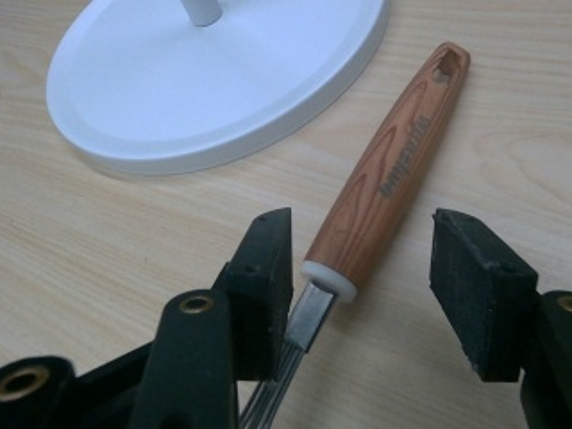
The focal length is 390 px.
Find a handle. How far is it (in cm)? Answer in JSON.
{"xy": [360, 224], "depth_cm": 12.8}
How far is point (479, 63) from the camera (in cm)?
17.7
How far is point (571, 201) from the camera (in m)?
0.138
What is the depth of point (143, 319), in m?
0.155
